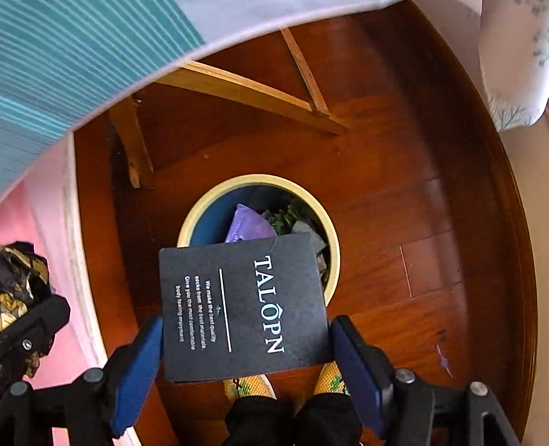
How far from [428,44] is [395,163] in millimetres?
393

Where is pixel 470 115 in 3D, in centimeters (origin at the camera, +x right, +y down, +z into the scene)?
(49.6, -27.6, 53.6)

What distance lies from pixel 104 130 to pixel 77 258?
34.1 centimetres

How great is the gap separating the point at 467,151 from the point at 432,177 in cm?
13.2

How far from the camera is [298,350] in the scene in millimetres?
106

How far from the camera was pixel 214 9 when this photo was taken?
3.79 inches

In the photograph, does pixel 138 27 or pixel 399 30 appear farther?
pixel 399 30

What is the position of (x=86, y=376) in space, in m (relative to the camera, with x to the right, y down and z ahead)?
(-0.057, 0.047, 0.062)

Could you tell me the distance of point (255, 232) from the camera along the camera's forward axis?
1.503 feet

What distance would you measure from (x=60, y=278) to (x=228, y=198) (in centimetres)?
31.1

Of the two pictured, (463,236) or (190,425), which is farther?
(190,425)

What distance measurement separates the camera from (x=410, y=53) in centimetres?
58.1

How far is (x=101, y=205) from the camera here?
0.513 m

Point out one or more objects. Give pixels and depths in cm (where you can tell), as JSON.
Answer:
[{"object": "dark card", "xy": [243, 305], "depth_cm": 11.2}, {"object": "bin", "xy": [332, 223]}]

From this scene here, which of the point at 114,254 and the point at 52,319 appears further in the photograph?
the point at 114,254

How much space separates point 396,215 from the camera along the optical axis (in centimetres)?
57.1

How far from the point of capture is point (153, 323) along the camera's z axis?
0.327ft

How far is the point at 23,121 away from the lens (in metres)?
0.105
